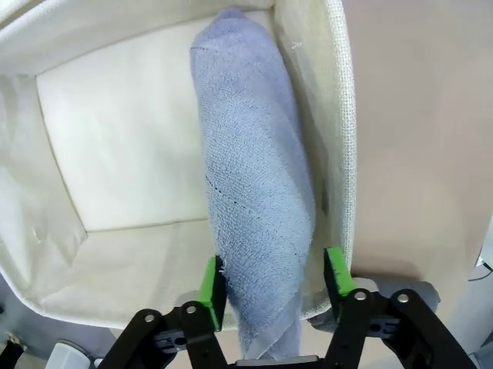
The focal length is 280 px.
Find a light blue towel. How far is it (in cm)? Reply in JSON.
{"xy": [250, 169], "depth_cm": 15.0}
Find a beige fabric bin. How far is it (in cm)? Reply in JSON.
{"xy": [339, 138], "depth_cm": 12.6}
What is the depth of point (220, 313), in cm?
11.4
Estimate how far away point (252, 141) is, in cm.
15.6
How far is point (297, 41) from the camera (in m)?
0.16
